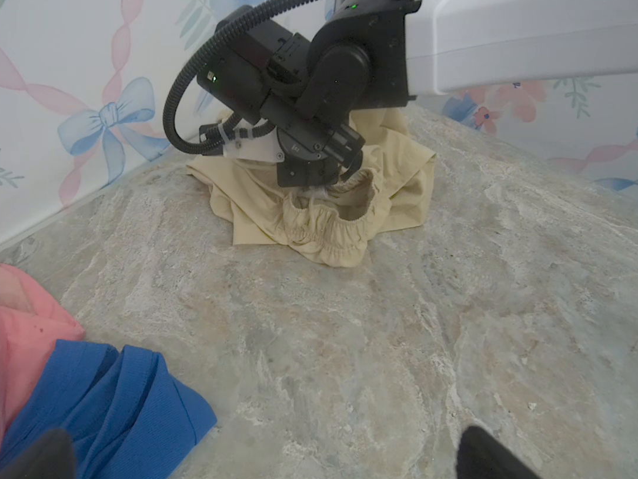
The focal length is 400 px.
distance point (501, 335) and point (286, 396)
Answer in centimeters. The distance is about 23.3 centimeters.
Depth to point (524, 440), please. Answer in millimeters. Its depth is about 381 millimeters.
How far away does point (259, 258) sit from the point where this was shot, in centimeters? The camera is 46.5 centimeters from point (259, 258).
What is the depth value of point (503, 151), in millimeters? Its depth is about 658 millimeters.
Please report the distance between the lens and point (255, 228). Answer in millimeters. Somewhere near 494 millimeters.
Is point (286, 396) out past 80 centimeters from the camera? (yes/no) no
